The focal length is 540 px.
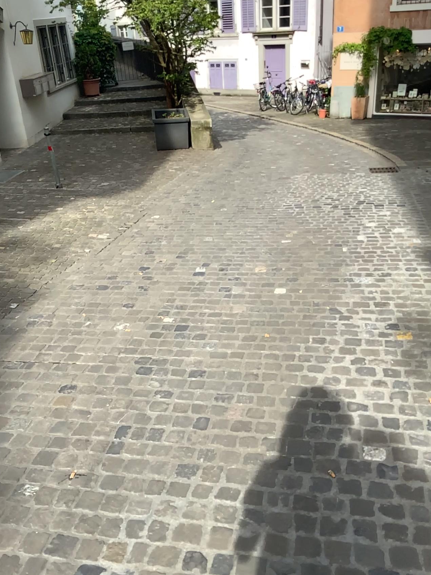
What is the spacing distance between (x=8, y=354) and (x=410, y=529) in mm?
2353

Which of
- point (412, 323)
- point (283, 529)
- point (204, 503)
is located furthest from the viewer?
point (412, 323)

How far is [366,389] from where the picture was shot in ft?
8.60

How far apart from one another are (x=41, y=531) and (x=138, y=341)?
55.7 inches

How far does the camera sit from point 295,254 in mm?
4510

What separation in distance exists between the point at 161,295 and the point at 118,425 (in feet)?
4.86

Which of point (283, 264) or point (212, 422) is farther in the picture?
point (283, 264)

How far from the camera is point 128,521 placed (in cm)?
197

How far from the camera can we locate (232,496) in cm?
204

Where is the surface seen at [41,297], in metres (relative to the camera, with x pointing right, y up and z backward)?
(-1.26, -0.08, -3.92)

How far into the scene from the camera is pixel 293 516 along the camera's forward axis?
1.94m

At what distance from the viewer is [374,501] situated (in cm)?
198

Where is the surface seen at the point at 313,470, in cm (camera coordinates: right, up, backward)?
(39, -72, -214)

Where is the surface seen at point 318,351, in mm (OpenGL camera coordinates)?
(573, -353, -2994)

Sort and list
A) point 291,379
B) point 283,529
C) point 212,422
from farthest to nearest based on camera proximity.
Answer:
point 291,379 → point 212,422 → point 283,529

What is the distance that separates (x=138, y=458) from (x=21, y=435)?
59cm

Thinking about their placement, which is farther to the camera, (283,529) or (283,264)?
(283,264)

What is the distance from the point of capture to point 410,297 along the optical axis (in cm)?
355

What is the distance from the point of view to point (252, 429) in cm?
239

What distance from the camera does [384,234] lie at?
4866 mm

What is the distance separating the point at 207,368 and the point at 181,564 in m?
1.21

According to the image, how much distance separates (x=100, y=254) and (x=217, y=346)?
200cm
